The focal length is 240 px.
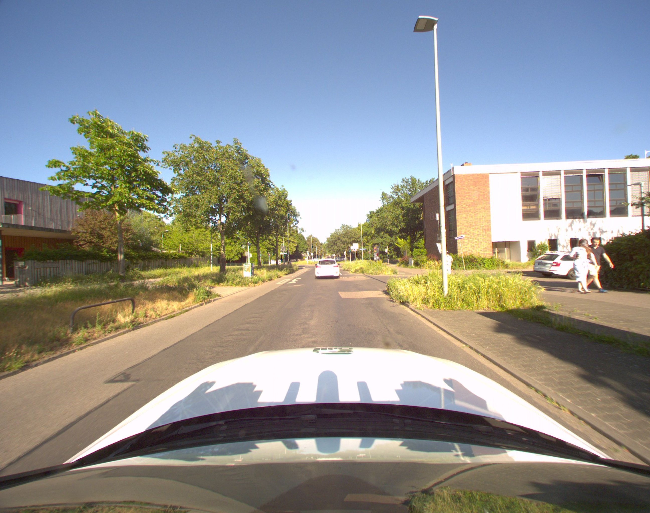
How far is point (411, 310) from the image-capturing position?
6.76 m

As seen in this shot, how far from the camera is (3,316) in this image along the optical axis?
5.21 m

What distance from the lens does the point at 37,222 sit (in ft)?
63.8

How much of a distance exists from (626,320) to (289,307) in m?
7.22

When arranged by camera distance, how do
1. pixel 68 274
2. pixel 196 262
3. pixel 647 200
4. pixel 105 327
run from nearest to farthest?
pixel 105 327 < pixel 647 200 < pixel 68 274 < pixel 196 262

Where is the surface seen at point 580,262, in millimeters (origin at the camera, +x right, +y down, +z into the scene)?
(7888, 219, 7634)

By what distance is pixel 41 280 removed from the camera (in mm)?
14068

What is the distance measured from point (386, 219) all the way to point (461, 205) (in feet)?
59.3

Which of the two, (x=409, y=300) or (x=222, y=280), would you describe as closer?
(x=409, y=300)

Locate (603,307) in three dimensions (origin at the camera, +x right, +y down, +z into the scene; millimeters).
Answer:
(6133, 1154, 5436)

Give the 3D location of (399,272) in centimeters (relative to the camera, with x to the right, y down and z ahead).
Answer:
(597, 149, 2080)

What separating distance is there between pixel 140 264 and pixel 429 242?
31688 mm

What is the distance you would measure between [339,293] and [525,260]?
81.0ft

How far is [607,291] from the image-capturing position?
24.5ft

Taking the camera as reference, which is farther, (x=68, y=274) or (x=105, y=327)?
(x=68, y=274)

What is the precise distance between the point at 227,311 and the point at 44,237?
76.3ft

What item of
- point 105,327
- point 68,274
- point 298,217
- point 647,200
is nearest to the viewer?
point 105,327

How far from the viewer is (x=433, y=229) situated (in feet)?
100

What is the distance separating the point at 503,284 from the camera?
615cm

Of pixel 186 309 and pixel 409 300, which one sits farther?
pixel 186 309

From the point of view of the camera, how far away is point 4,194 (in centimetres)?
1753

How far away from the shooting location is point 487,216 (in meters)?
24.8

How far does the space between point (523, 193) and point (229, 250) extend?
229 feet
